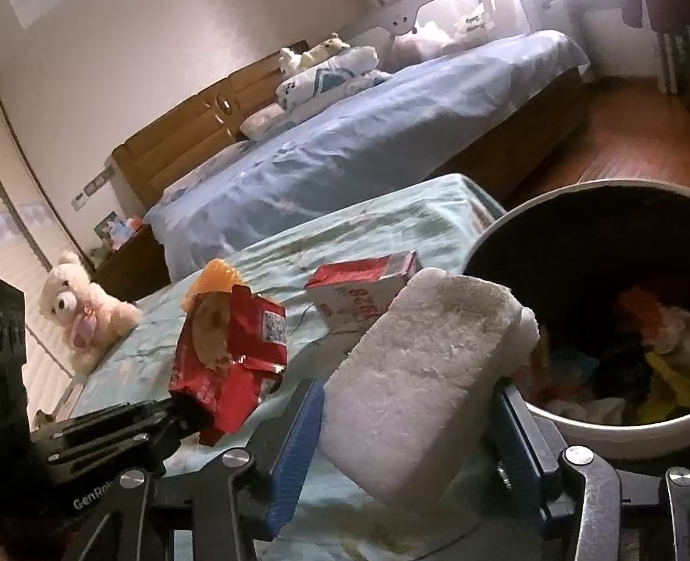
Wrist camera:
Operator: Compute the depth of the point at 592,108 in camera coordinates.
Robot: 61.6 in
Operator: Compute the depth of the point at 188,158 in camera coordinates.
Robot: 94.7 in
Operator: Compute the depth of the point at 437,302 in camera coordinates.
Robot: 5.0 in
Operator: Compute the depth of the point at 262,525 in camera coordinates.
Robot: 2.5 in
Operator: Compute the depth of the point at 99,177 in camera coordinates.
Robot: 85.7 in
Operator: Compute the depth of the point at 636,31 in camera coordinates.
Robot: 52.3 in
